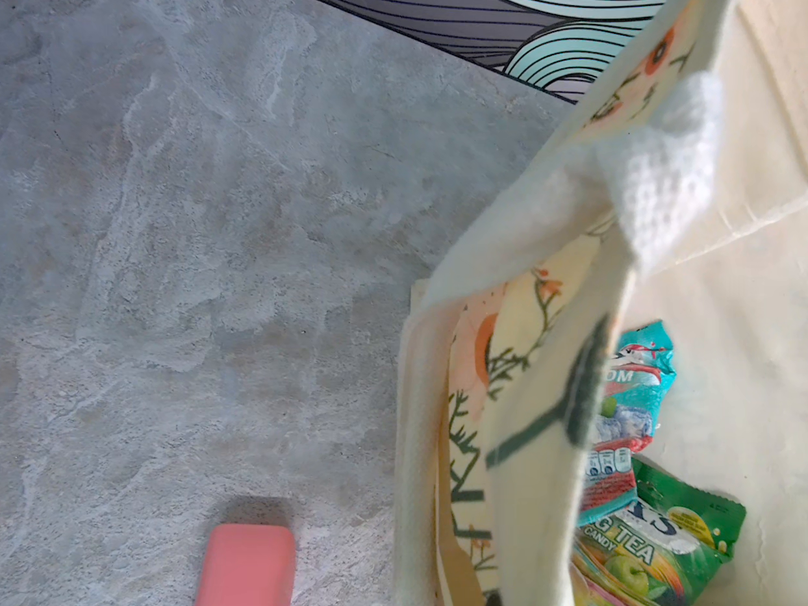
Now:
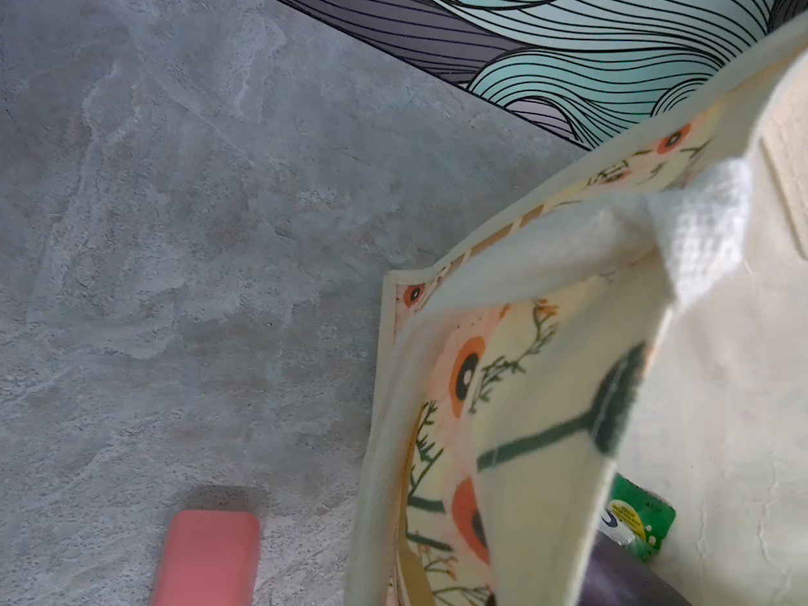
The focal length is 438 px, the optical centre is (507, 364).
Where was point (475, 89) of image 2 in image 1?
[511, 71]
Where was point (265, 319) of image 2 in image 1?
[299, 326]
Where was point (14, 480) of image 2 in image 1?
[68, 493]
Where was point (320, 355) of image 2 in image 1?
[354, 362]
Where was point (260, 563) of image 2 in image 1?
[296, 574]
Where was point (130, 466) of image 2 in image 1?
[173, 478]
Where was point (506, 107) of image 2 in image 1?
[545, 88]
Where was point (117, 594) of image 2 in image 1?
[162, 604]
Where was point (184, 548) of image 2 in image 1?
[221, 562]
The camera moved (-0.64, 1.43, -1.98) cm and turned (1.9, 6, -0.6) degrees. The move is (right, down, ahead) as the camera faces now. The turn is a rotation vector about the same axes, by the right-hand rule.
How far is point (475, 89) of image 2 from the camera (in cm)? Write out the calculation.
Match in image 1: (511, 71)
Lens distortion: small, but non-square pixels can throw off triangulation
Estimated depth ≈ 52.8 cm
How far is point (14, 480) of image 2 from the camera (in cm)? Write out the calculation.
Match in image 1: (68, 493)
Lens distortion: small, but non-square pixels can throw off triangulation
Estimated depth ≈ 24.0 cm
